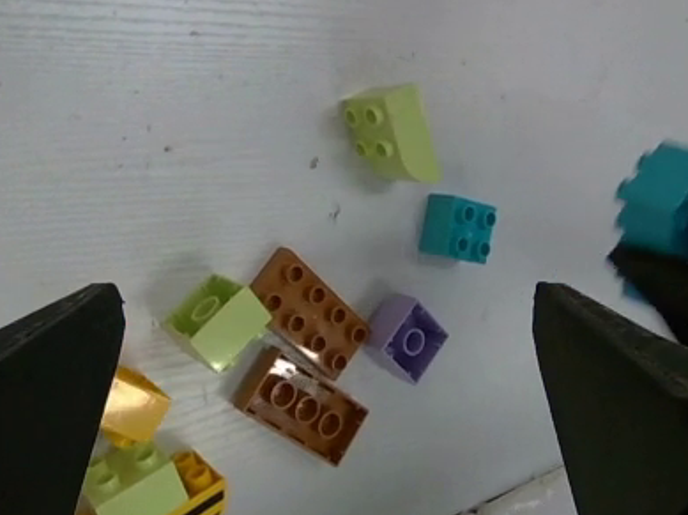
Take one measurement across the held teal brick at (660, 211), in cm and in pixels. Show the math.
Physical span ≈ 4.0 cm
Opposite edges: (651, 249), (677, 144)
Apparent span = √((677 - 651)² + (249 - 144)²) = 108 px
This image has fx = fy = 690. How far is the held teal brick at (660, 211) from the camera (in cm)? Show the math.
Depth = focal length × physical span / apparent span = 690 × 4.0 / 108 = 25.6 cm
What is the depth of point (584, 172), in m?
0.436
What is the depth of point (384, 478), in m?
0.364
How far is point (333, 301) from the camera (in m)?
0.324
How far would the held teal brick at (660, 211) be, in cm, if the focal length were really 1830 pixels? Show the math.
Depth = focal length × physical span / apparent span = 1830 × 4.0 / 108 = 67.8 cm
